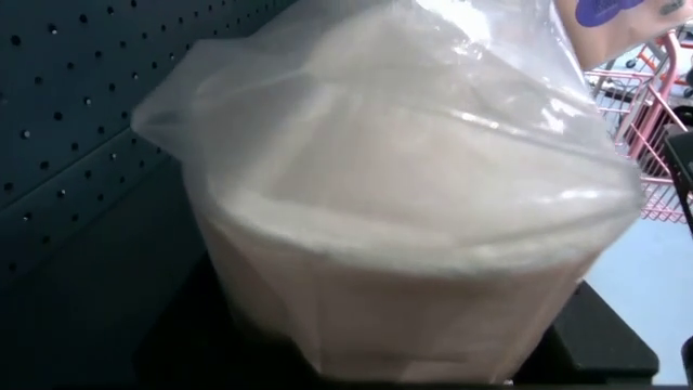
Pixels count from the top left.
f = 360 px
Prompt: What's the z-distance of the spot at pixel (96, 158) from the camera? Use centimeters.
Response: 28.1 cm

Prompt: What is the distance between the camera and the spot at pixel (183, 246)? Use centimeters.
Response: 28.7 cm

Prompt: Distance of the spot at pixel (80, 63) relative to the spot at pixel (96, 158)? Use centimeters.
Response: 7.2 cm

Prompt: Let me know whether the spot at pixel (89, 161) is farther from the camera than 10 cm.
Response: yes

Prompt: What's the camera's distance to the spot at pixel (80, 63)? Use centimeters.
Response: 25.4 cm

